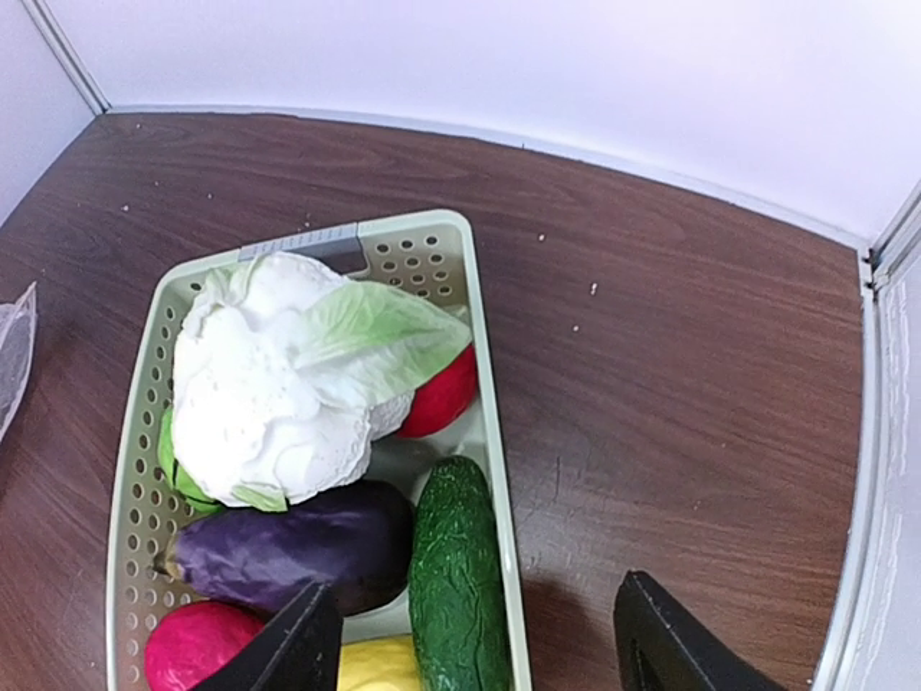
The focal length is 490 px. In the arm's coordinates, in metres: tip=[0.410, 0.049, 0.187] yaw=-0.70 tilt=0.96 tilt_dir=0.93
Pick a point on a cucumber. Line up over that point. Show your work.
Cucumber: pixel (455, 572)
Going straight down, the gripper lands at: (500, 605)
Offset right in the image ≈ -0.019 m
Offset up in the image ≈ 0.014 m
Image right, in the arm's axes = (cos(yaw), sin(yaw)) = (cos(-0.70), sin(-0.70)) = (0.765, -0.644)
Image up, in the arm's axes = (-sin(yaw), cos(yaw)) = (0.644, 0.765)
Move = offset right · image right + offset up · image up = -0.019 · (0.765, -0.644) + 0.014 · (0.644, 0.765) = (-0.006, 0.023) m
Target = tip + move = (0.410, 0.049) + (-0.006, 0.023) = (0.404, 0.072) m
Length of the move = √((-0.006)² + 0.023²) = 0.024 m
Lined up to begin with (within 0.02 m)? 0.024 ≥ 0.02, so no
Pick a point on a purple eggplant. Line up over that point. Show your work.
Purple eggplant: pixel (347, 539)
Going straight down, the gripper lands at: (500, 605)
Offset right in the image ≈ -0.067 m
Offset up in the image ≈ 0.028 m
Image right, in the arm's axes = (cos(yaw), sin(yaw)) = (cos(-0.70), sin(-0.70)) = (0.765, -0.644)
Image up, in the arm's axes = (-sin(yaw), cos(yaw)) = (0.644, 0.765)
Move = offset right · image right + offset up · image up = -0.067 · (0.765, -0.644) + 0.028 · (0.644, 0.765) = (-0.033, 0.065) m
Target = tip + move = (0.410, 0.049) + (-0.033, 0.065) = (0.377, 0.114) m
Length of the move = √((-0.033)² + 0.065²) = 0.073 m
Lined up to begin with (within 0.02 m)? 0.073 ≥ 0.02, so no
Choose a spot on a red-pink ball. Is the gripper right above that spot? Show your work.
Red-pink ball: pixel (199, 637)
Going straight down, the gripper lands at: (500, 605)
Offset right in the image ≈ -0.146 m
Offset up in the image ≈ -0.028 m
Image right, in the arm's axes = (cos(yaw), sin(yaw)) = (cos(-0.70), sin(-0.70)) = (0.765, -0.644)
Image up, in the arm's axes = (-sin(yaw), cos(yaw)) = (0.644, 0.765)
Move = offset right · image right + offset up · image up = -0.146 · (0.765, -0.644) + (-0.028) · (0.644, 0.765) = (-0.130, 0.073) m
Target = tip + move = (0.410, 0.049) + (-0.130, 0.073) = (0.280, 0.122) m
Length of the move = √((-0.130)² + 0.073²) = 0.149 m
Lined up (within 0.02 m)? 0.149 ≥ 0.02, so no
